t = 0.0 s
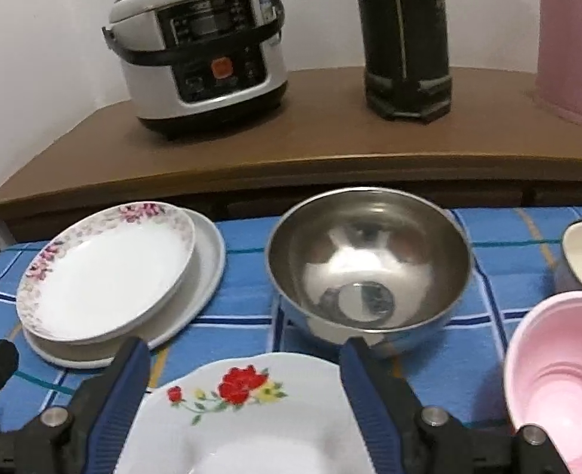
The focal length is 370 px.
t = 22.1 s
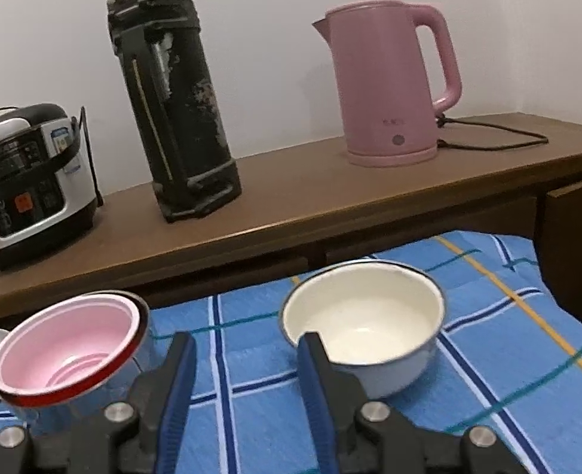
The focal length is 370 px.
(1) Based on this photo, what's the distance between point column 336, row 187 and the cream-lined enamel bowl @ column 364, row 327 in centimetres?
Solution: Around 22.2 cm
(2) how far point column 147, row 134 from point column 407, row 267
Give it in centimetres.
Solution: Around 30.4 cm
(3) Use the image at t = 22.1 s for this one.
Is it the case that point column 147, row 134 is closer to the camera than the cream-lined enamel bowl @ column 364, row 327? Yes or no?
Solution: No
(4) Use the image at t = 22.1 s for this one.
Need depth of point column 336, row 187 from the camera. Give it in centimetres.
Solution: Around 44.0 cm
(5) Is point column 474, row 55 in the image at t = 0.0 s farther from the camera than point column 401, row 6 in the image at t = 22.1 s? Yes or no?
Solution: Yes
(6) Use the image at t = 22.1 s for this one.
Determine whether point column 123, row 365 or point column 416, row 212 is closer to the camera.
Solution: Point column 123, row 365
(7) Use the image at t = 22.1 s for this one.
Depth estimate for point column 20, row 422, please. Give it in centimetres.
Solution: Around 20.0 cm
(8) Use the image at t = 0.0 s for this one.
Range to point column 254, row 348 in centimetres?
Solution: Around 23.4 cm
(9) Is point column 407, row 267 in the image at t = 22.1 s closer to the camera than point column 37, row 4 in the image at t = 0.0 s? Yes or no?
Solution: Yes
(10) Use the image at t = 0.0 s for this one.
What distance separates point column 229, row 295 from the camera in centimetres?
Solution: Around 27.4 cm
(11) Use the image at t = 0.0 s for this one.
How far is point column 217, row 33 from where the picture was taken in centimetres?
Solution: Around 34.5 cm
